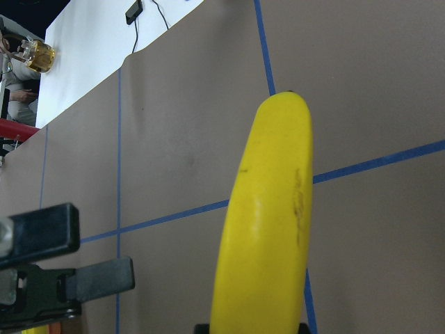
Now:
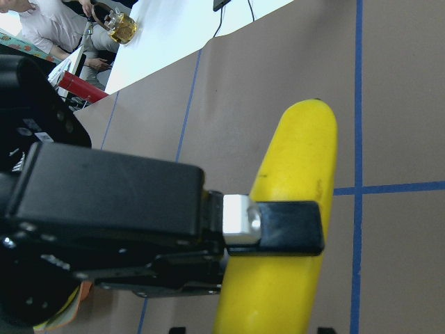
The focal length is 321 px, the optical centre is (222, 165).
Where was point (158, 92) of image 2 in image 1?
[86, 119]
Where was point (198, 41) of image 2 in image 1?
[119, 57]
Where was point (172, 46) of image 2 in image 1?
[94, 67]
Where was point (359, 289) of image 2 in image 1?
[308, 281]
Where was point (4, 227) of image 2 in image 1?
on the gripper
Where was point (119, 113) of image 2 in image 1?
[52, 148]
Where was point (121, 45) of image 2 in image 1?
[42, 74]
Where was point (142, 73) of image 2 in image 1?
[70, 100]
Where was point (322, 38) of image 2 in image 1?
[230, 41]
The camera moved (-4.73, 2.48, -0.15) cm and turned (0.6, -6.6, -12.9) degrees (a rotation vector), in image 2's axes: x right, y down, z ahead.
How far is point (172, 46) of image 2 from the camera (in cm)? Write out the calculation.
Same point in image 1: (94, 67)
Lens distortion: small
Without the rotation = (94, 67) rotated by (-0.6, 6.6, 12.9) degrees = (159, 53)
Parallax in x = 159 - 172 = -13 px
Pixels from centre = 159 - 222 = -63 px
Depth = (focal length · move right - pixels from centre · move ahead) / parallax = (321 · (-4.73) - (-63) · (-0.15)) / (-13) = (-1518.33 - 9.45) / (-13) = -1527.78 / (-13) = 117.5 cm
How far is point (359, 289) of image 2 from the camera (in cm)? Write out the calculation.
Same point in image 1: (308, 281)
Lens distortion: small
Without the rotation = (308, 281) rotated by (-0.6, 6.6, 12.9) degrees = (319, 310)
Parallax in x = 319 - 359 = -40 px
Pixels from centre = 319 - 222 = 97 px
Depth = (focal length · move right - pixels from centre · move ahead) / parallax = (321 · (-4.73) - 97 · (-0.15)) / (-40) = (-1518.33 - (-14.55)) / (-40) = -1503.78 / (-40) = 37.6 cm
